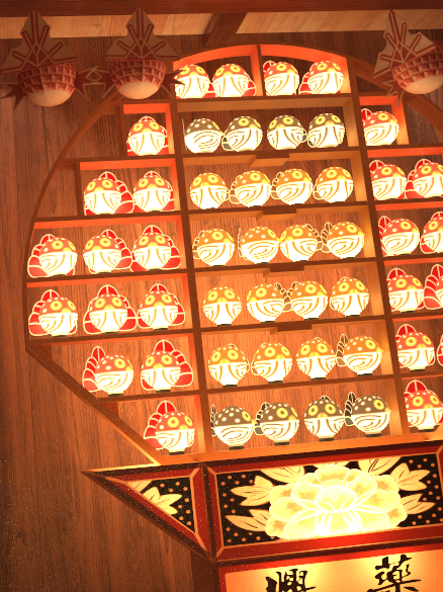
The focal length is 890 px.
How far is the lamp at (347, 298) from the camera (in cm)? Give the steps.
Edge pixels: (329, 297), (369, 297)
Actual size: about 15.1 cm
Size in the image = 369 - 329 = 40 px
Depth = focal length * actual size / size in the image = 890 * 15.1 / 40 = 336.0 cm
